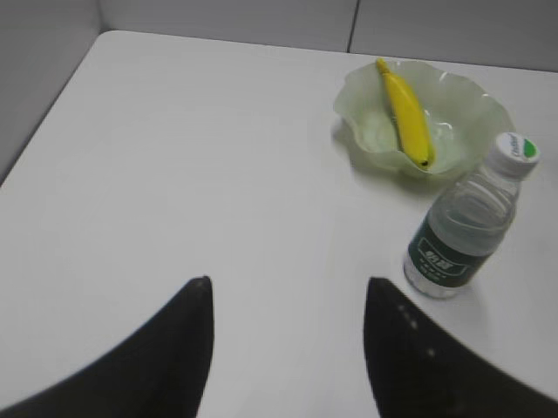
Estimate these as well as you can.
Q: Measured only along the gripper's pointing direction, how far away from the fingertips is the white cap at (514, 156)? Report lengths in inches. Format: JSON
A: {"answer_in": 7.1}
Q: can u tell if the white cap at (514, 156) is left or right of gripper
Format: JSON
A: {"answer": "right"}
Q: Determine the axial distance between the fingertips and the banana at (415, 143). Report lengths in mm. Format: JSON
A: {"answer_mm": 370}
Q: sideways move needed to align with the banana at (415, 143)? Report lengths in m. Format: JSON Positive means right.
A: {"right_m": 0.147}
